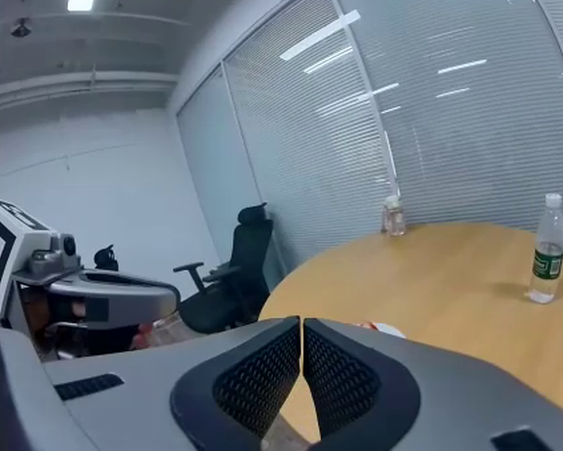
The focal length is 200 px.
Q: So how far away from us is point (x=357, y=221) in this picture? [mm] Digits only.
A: 1193
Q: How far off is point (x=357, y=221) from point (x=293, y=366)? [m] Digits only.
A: 1.194
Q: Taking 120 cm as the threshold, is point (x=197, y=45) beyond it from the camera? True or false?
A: true
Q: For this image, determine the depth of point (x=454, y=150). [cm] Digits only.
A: 72.9
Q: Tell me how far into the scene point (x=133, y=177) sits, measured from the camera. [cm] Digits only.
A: 200.9
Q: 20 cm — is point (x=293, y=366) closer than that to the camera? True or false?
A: true
